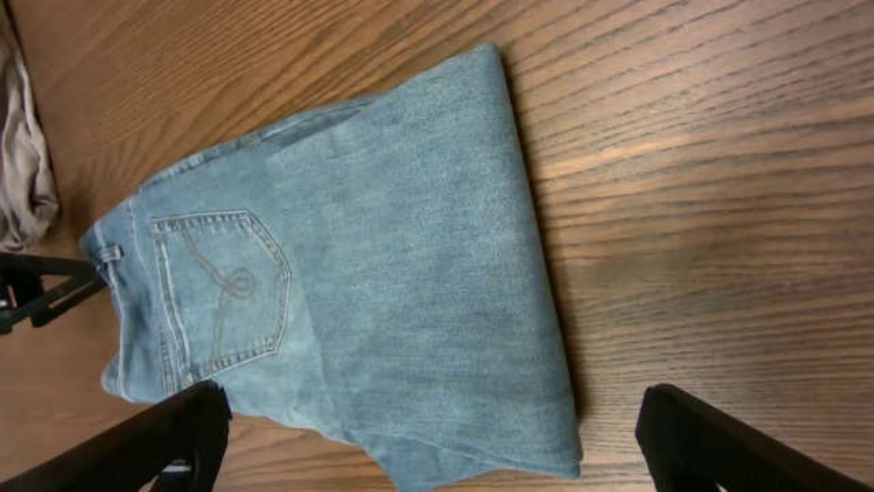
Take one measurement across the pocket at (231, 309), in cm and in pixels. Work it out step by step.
Physical size ≈ 12.4 cm
Edge pixels: (206, 213), (246, 361)
Size in the image = √((246 - 206)² + (361 - 213)²) = 153 px
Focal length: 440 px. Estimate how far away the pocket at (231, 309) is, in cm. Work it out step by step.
Distance = focal length · physical size / size in the image = 440 · 12.4 / 153 = 35.7 cm
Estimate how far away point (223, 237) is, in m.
0.348
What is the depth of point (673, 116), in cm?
20.1
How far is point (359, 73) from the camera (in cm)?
27.7
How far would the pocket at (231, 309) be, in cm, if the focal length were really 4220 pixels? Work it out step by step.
Distance = focal length · physical size / size in the image = 4220 · 12.4 / 153 = 342.0 cm
